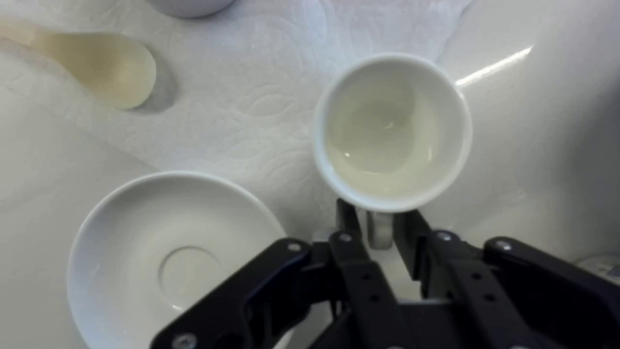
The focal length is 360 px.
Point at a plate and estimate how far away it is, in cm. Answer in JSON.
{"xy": [179, 227], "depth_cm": 19.3}
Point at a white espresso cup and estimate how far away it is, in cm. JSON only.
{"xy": [393, 126], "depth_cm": 18.4}
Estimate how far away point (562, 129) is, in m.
0.19
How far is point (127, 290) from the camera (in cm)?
19.5
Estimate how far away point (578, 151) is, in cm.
19.0
